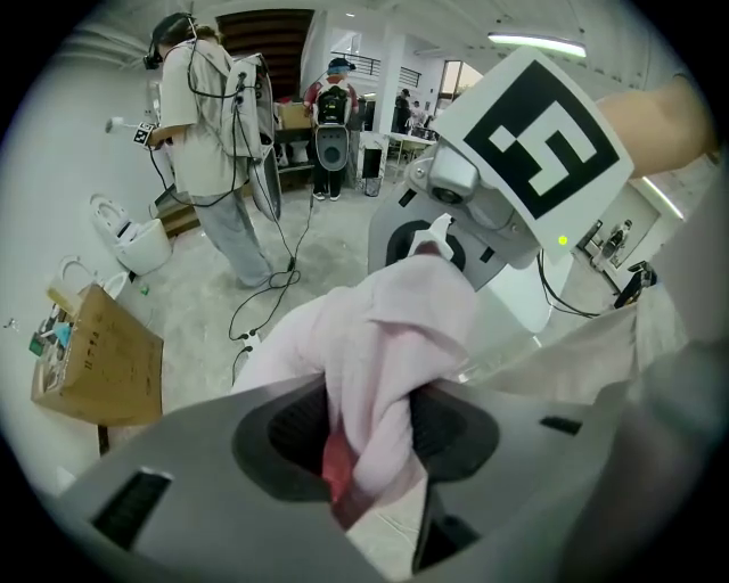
Camera-to-point (412, 144) range in meters? No need to be exact. Number only. 2.4
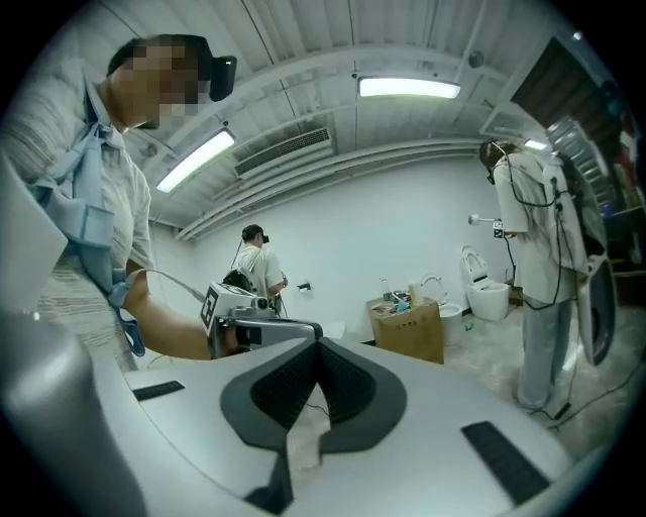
Camera-to-point (201, 227) range in meters? No need to be exact. Number only. 2.3
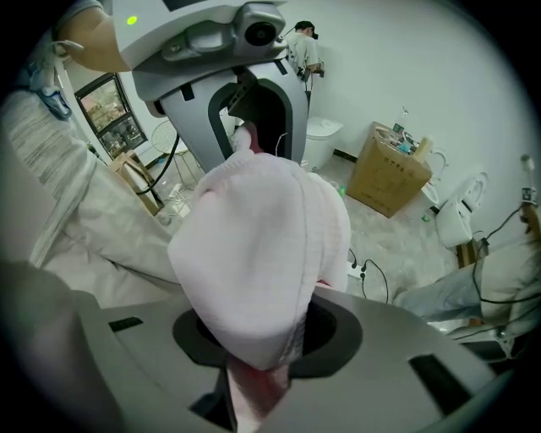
Camera-to-point (160, 205) range in meters? No need to be exact. Number only. 1.2
